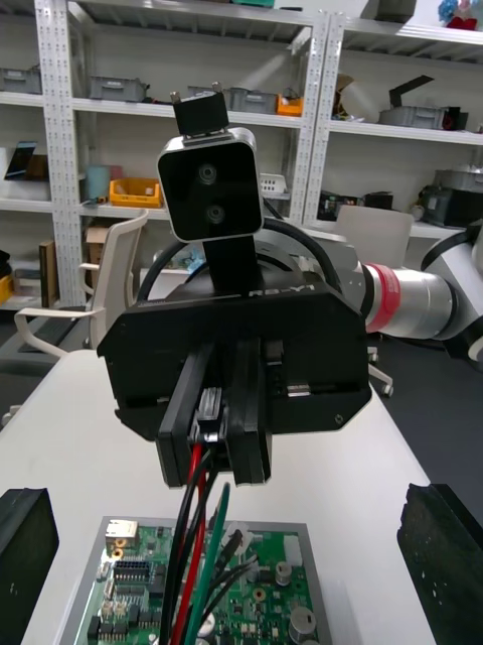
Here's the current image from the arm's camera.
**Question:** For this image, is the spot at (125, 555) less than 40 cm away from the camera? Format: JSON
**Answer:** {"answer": true}

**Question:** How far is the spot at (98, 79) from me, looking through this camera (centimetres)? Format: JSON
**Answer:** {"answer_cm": 219.3}

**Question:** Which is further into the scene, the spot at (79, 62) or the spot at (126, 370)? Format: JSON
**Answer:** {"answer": "spot at (79, 62)"}

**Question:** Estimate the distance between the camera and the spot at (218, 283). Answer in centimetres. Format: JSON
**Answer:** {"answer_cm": 19.4}

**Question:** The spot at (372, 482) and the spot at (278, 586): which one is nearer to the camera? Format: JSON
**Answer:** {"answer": "spot at (278, 586)"}

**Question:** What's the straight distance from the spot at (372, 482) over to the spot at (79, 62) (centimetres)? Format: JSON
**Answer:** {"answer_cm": 275.2}

